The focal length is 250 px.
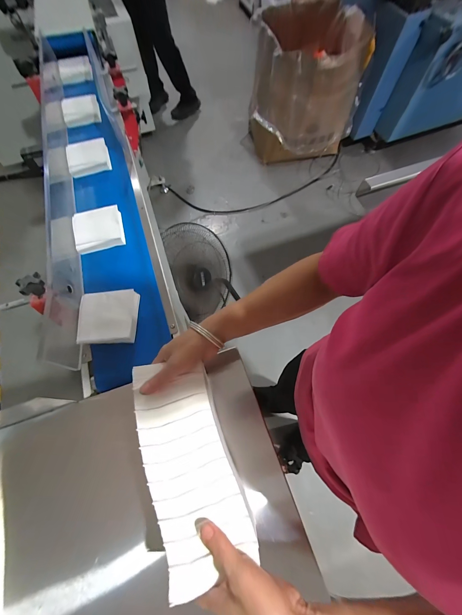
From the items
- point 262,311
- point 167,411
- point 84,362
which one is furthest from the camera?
point 84,362

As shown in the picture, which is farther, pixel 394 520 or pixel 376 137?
pixel 376 137

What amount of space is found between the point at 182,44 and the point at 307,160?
3.979ft

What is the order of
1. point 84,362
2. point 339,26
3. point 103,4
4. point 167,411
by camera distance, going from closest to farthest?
point 167,411 < point 84,362 < point 103,4 < point 339,26

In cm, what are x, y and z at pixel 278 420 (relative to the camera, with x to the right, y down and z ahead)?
(23.1, 54.9, 120.8)

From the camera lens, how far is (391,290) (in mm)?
187

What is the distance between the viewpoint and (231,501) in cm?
30.2

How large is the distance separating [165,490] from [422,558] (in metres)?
0.259

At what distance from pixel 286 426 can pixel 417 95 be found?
7.029 ft

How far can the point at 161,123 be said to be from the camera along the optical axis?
2.083 meters

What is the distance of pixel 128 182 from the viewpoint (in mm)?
666

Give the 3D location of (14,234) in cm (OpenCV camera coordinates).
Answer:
(-153.9, -51.7, 177.3)

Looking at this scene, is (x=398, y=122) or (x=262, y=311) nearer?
(x=262, y=311)

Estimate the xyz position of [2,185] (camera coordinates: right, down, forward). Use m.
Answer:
(-1.650, -0.886, 1.808)

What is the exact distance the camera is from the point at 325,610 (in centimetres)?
24.8

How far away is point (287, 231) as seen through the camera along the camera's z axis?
1670 mm

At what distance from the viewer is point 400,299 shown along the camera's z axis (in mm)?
179

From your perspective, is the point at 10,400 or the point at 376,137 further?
the point at 376,137

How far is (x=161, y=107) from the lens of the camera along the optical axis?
2115mm

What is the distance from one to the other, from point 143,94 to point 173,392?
2.231 metres

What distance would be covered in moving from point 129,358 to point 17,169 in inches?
89.99

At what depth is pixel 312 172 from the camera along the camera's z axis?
185.5 centimetres

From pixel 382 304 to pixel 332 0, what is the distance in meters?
2.299
